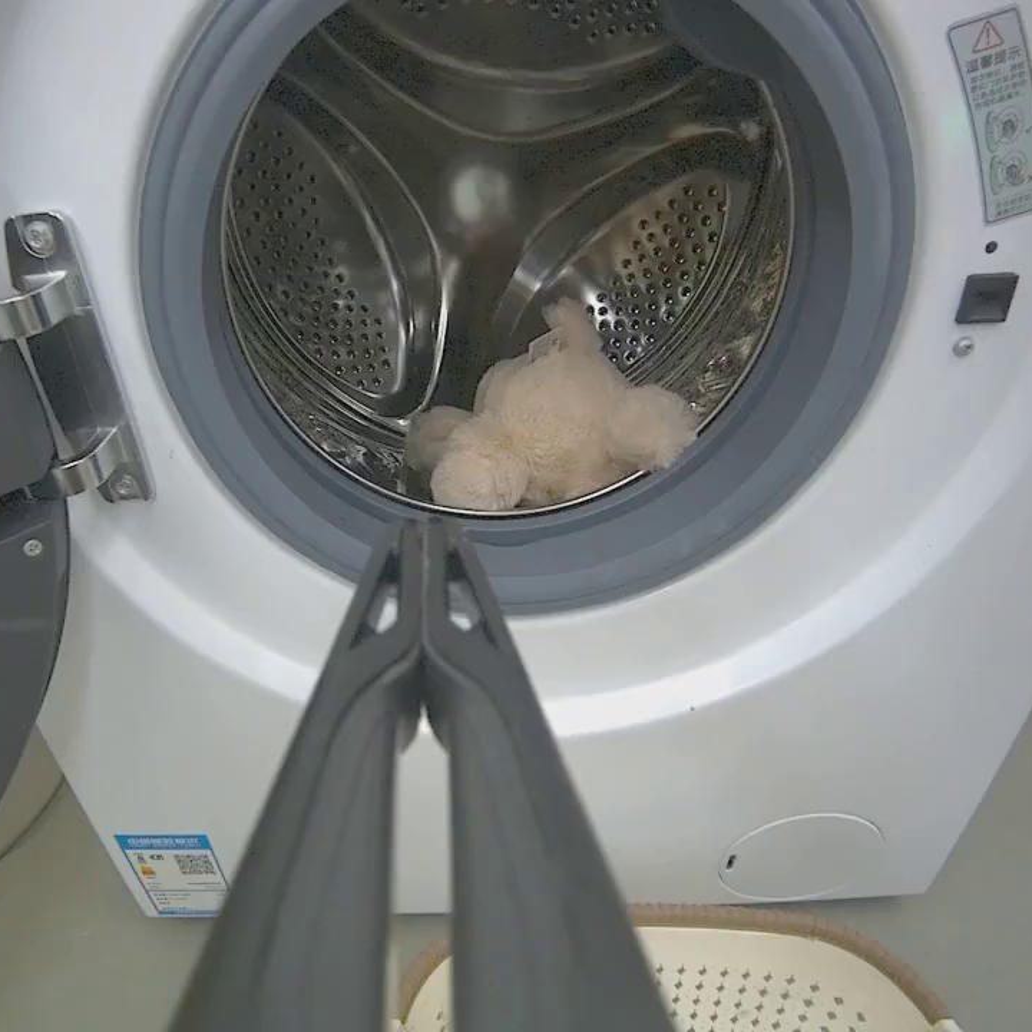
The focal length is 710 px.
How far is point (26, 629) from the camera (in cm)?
31.4
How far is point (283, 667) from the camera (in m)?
0.418
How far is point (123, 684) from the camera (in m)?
0.412
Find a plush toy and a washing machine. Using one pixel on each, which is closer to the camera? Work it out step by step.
Plush toy: at (566, 427), depth ≈ 47.4 cm
Washing machine: at (19, 277), depth ≈ 30.4 cm
Depths: 30.4 < 47.4
Closer: washing machine
